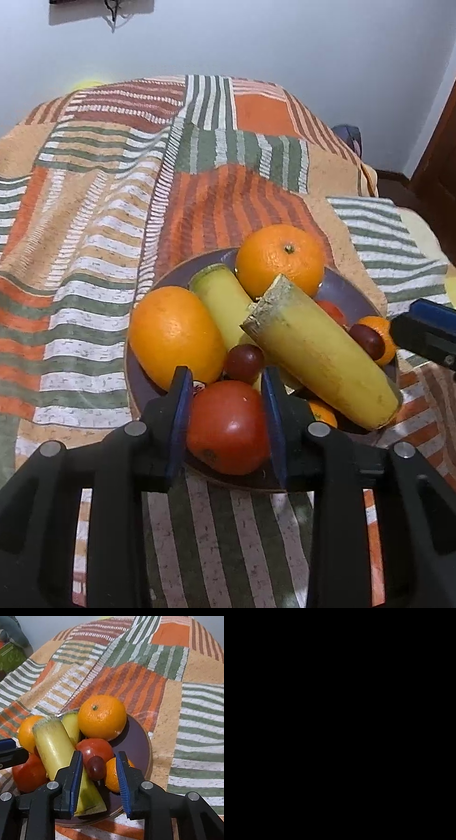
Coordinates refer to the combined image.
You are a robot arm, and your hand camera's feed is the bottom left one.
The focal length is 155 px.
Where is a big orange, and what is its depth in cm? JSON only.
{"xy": [101, 717], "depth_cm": 19.1}
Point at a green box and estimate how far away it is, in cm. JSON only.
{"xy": [1, 664], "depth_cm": 121.3}
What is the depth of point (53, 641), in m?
0.499
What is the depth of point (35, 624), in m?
1.236
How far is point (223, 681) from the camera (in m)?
0.291
